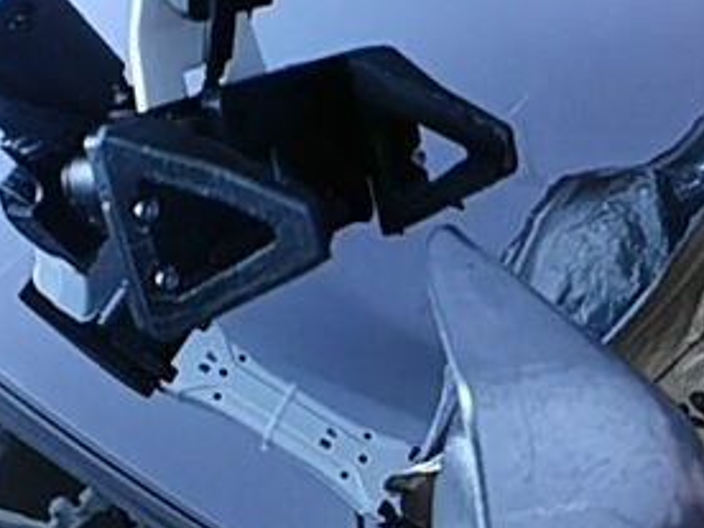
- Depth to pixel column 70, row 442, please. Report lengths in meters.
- The camera sees pixel column 70, row 442 at a depth of 0.83 meters.
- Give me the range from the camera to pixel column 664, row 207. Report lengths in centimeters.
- The estimated depth of pixel column 664, row 207 from the camera is 33 centimeters.
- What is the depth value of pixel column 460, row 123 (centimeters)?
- The z-distance from the camera to pixel column 460, row 123 is 26 centimeters.
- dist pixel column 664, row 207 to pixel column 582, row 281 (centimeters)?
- The distance from pixel column 664, row 207 to pixel column 582, row 281 is 5 centimeters.
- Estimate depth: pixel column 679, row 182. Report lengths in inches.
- The camera is separated from pixel column 679, row 182 by 13 inches.
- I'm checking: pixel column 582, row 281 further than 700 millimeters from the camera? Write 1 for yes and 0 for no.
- 0
